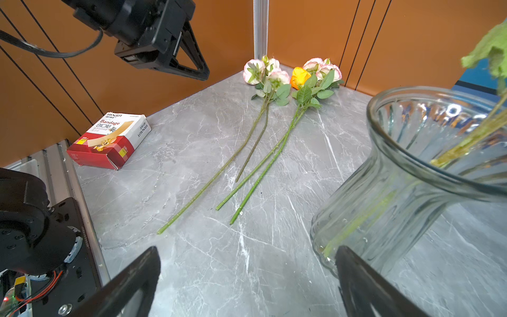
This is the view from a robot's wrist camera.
**Would lifting the vase straight up in the picture leave it on the right side of the image?**
Yes

**Gripper's leading side when heading for the vase, camera view: left or right?**
Right

